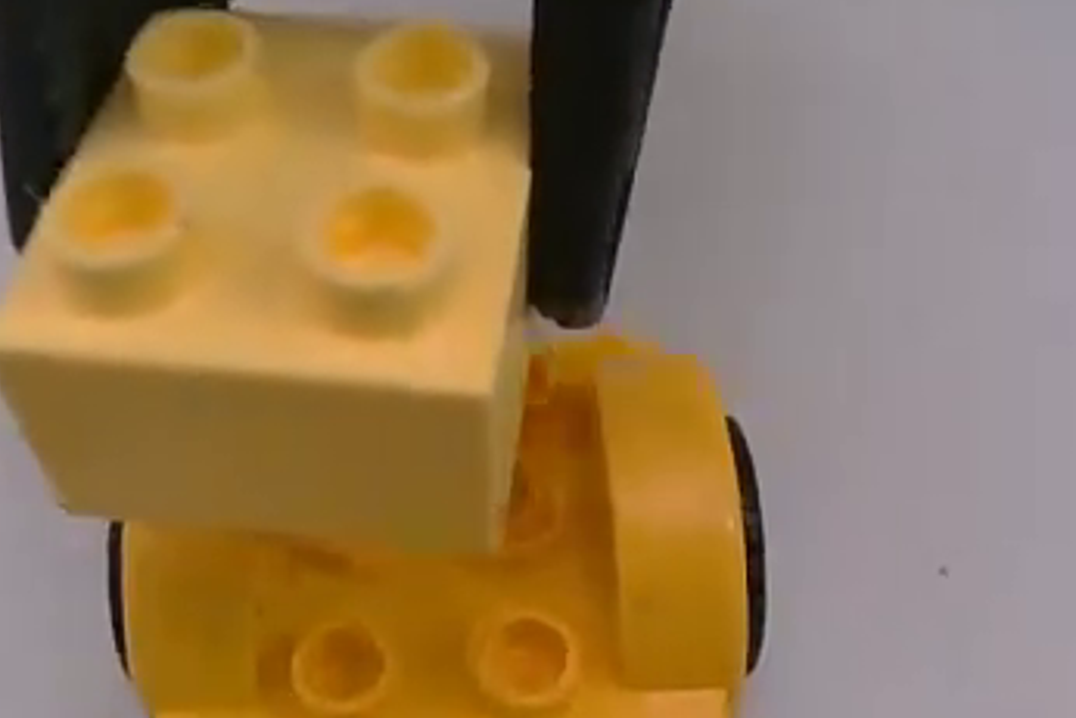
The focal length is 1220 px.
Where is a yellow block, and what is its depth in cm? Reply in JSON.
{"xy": [278, 430], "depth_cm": 7.8}
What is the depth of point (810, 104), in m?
0.19
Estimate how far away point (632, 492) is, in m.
0.11
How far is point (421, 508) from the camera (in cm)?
8.2
